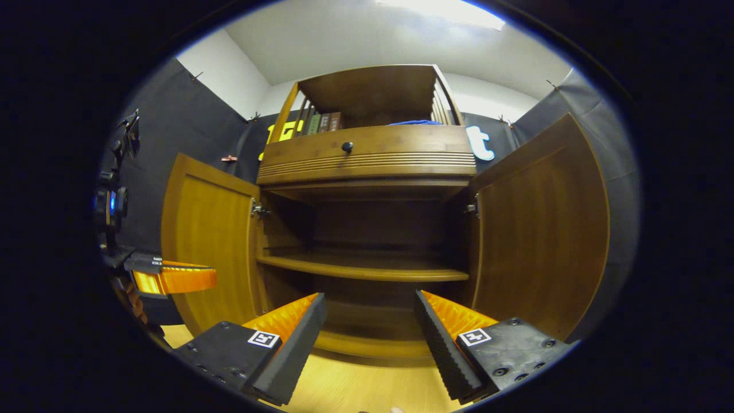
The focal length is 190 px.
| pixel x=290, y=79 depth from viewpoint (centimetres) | 163.3 |
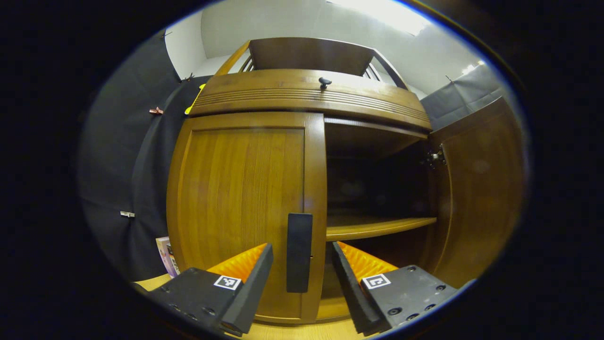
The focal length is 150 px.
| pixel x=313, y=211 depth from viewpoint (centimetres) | 20.4 |
